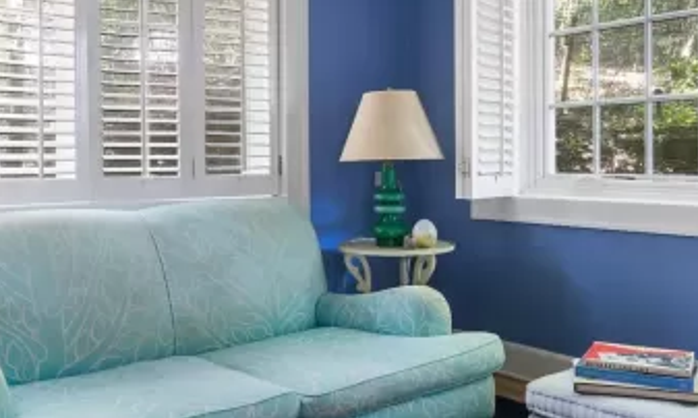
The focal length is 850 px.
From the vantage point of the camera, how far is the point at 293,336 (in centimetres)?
327

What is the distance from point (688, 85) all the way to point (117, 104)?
90.1 inches

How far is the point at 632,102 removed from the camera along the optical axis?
3639 mm

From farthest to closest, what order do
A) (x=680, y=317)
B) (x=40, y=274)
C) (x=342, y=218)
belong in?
(x=342, y=218)
(x=680, y=317)
(x=40, y=274)

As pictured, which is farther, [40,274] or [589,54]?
[589,54]

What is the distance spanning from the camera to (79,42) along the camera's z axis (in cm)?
322

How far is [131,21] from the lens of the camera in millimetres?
3357

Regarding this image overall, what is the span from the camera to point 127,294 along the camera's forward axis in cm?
293

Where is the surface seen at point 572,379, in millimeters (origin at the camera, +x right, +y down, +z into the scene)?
(692, 528, 2724)

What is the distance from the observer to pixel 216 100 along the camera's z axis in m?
3.65

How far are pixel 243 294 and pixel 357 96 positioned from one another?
1.37 metres

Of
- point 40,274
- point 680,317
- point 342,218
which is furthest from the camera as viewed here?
point 342,218

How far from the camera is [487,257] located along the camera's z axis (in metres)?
4.08

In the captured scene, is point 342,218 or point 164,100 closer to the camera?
point 164,100

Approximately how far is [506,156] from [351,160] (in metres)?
0.70

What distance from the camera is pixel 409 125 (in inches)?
143

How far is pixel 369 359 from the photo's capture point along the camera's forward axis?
2866mm

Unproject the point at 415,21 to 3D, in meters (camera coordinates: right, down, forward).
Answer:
(0.33, -0.96, 4.32)

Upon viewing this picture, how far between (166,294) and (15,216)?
1.93ft

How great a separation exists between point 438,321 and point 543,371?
88 cm

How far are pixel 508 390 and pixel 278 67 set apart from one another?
1775 mm

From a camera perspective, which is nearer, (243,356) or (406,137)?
(243,356)

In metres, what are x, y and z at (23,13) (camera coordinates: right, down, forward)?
(-1.21, -0.73, 3.08)
